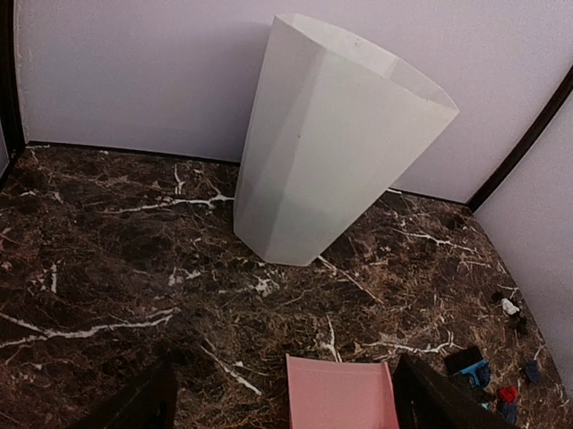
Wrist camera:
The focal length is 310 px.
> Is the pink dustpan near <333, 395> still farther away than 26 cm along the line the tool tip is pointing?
No
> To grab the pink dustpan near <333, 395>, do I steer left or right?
Right.
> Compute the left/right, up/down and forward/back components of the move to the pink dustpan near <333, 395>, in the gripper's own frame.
Right by 6.2 cm, down by 23.6 cm, forward by 14.2 cm.
